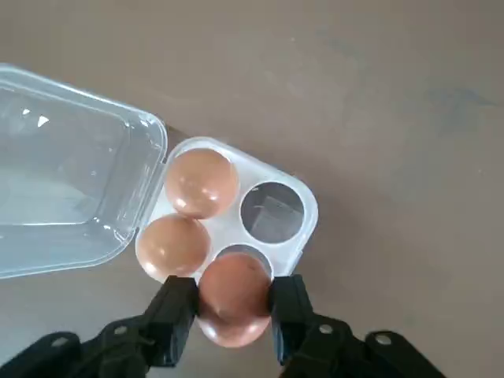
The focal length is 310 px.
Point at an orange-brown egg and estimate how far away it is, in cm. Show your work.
Location: (233, 315)
Opposite edges: (234, 253), (234, 346)
Size in the image = 346 − 253 = 93 px
True size ≈ 4.1 cm
Distance = focal length × true size ÷ size in the image = 310 × 4.1 ÷ 93 = 13.7 cm
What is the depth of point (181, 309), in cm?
11.1
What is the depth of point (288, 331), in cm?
10.4
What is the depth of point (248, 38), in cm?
20.8
